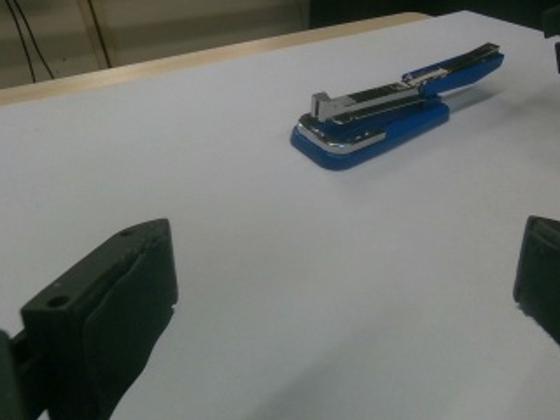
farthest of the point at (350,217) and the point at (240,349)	The point at (350,217).
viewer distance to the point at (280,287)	183 mm.
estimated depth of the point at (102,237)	211 mm.
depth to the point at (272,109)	322 mm.
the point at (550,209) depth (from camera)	223 mm.
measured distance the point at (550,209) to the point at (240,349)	203 mm.
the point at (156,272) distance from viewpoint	83 mm.
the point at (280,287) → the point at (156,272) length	107 mm.
